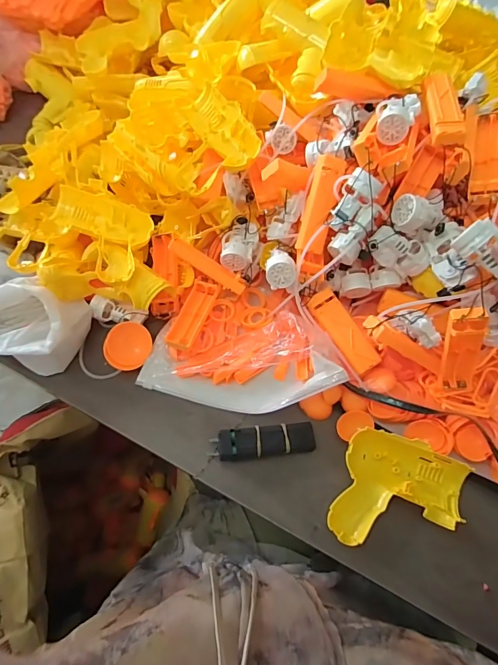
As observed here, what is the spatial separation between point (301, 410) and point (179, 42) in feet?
2.034

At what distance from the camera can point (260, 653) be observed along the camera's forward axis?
22.4 centimetres

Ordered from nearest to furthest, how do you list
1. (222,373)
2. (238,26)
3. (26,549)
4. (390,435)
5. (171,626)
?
(171,626), (390,435), (222,373), (26,549), (238,26)

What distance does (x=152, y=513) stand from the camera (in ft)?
2.946

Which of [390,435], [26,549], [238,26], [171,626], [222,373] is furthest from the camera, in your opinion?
[238,26]

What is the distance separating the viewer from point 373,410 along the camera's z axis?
1.522 ft

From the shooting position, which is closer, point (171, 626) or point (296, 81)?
point (171, 626)

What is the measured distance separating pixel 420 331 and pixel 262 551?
33.4 cm

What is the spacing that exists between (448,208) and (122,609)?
0.520 metres

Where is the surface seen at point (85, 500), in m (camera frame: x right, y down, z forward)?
(-0.409, 0.421, 0.987)

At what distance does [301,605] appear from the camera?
0.269 metres

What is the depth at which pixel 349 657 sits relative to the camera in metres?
0.234

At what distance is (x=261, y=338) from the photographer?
1.578 ft

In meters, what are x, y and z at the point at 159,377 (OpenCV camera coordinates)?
(-0.112, 0.057, 0.498)

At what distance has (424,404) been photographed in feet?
1.488

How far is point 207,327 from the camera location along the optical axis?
52.1 cm

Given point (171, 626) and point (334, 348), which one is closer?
point (171, 626)

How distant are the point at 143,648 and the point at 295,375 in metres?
0.341

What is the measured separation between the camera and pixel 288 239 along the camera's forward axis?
1.687 ft

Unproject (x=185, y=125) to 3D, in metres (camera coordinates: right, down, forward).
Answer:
(-0.082, -0.266, 0.510)

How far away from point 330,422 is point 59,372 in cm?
34.2

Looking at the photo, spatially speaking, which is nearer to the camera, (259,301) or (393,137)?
(393,137)

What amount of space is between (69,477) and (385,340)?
0.870m
